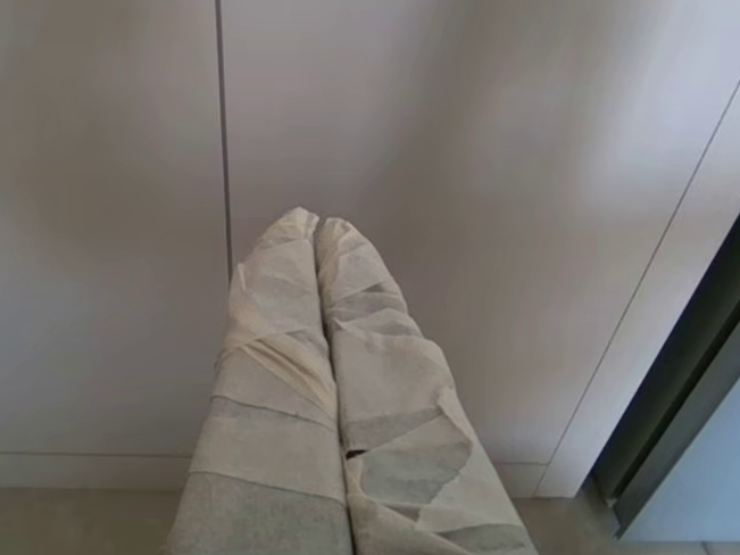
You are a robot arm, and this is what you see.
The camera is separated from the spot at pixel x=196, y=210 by 29.8 in.
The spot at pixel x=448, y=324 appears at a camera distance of 36.2 in.
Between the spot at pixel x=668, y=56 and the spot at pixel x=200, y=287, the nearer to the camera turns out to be the spot at pixel x=668, y=56.
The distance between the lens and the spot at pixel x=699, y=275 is 35.5 in.
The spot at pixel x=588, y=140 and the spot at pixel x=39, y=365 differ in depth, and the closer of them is the spot at pixel x=588, y=140.
